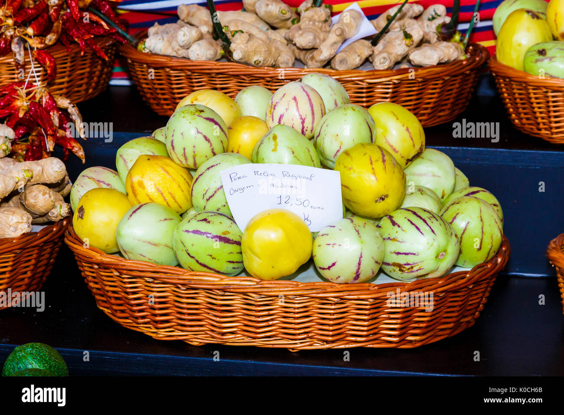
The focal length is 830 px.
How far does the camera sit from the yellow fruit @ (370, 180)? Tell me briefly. Around 910 millimeters.
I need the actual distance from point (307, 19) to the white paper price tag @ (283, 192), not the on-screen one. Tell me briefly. About 443 millimeters.
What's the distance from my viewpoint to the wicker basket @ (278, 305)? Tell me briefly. Roughly 890 millimeters from the viewpoint.
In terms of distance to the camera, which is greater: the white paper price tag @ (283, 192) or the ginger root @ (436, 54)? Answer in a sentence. My answer is the ginger root.
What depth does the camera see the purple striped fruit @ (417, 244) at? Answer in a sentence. It's 901 millimeters away.
